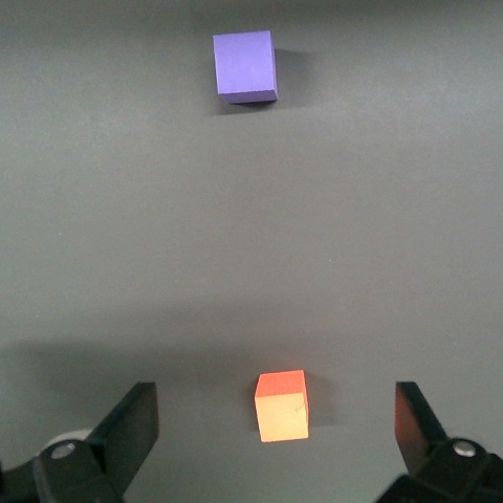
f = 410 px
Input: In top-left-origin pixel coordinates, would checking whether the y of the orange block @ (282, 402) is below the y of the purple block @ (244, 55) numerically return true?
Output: no
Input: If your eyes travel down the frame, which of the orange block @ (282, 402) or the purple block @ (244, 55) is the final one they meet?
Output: the orange block
